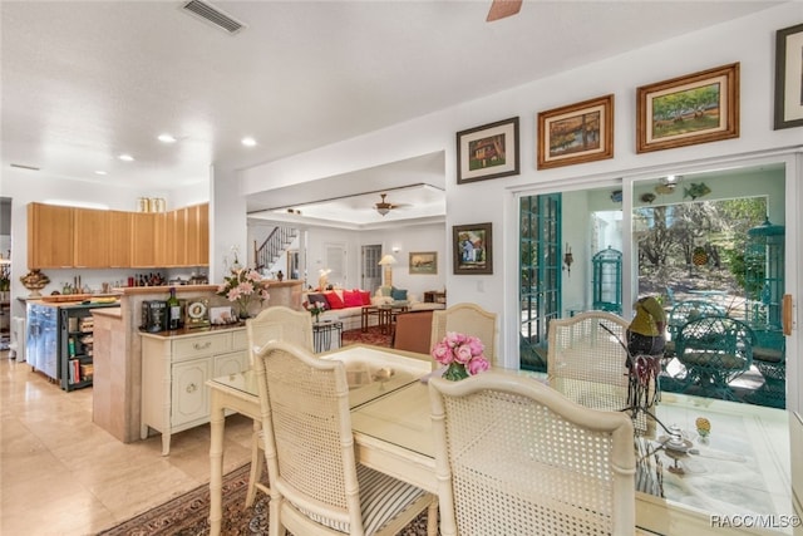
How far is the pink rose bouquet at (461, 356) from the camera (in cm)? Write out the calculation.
Edge pixels: (437, 362), (484, 346)
True size ≈ 20.4 cm
Size in pixels = sqrt((484 - 437)^2 + (362 - 346)^2) = 50 px
Focal length ≈ 380 px
Distance from the camera = focal length * true size / size in pixels = 380 * 20.4 / 50 = 155.0 cm
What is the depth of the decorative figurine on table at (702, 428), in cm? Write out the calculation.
Edge pixels: (701, 416), (706, 443)
True size ≈ 10.1 cm
Size in pixels = sqrt((706 - 701)^2 + (443 - 416)^2) = 27 px
Distance from the camera = focal length * true size / size in pixels = 380 * 10.1 / 27 = 142.1 cm
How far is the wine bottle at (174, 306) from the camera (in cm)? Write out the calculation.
Edge pixels: (173, 287), (174, 330)
True size ≈ 36.2 cm
Size in pixels = sqrt((174 - 173)^2 + (330 - 287)^2) = 43 px
Distance from the camera = focal length * true size / size in pixels = 380 * 36.2 / 43 = 319.9 cm
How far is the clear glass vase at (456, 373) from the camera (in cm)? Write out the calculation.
Edge pixels: (443, 373), (469, 373)
True size ≈ 10.8 cm
Size in pixels = 469 - 443 = 26 px
Distance from the camera = focal length * true size / size in pixels = 380 * 10.8 / 26 = 157.8 cm
